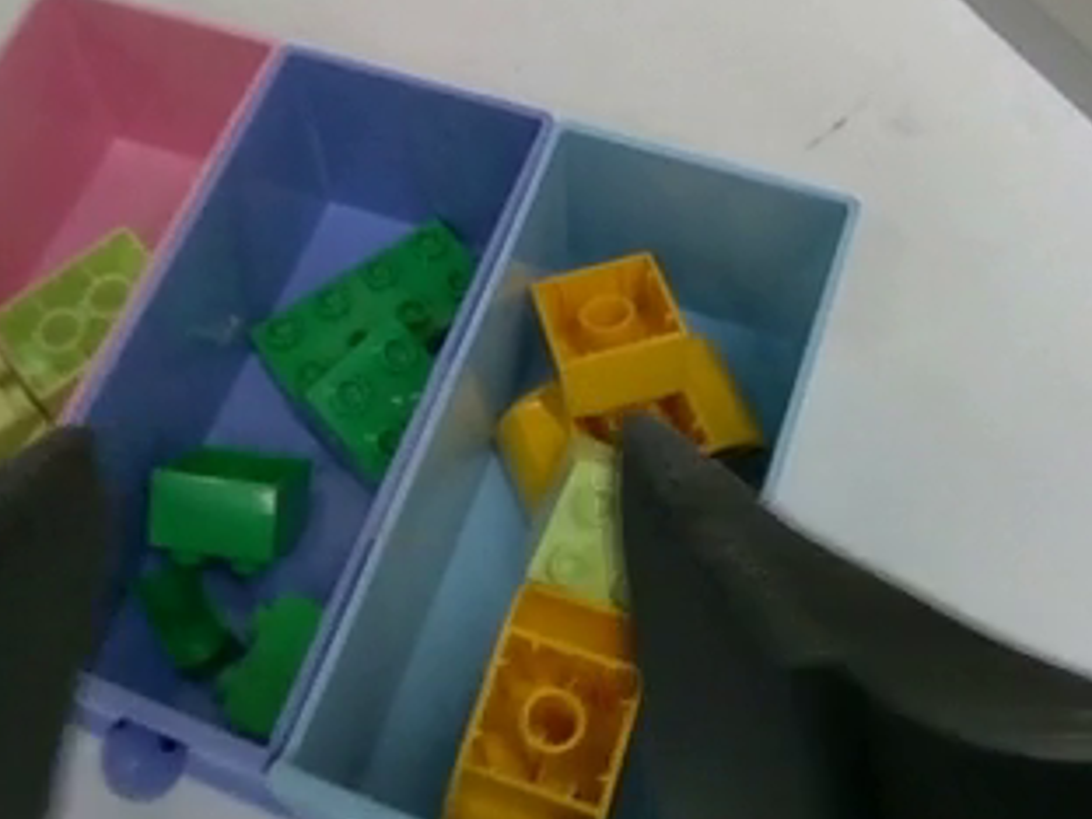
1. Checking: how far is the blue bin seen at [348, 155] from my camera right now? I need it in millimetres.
387
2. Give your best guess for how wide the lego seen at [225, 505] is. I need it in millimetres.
36
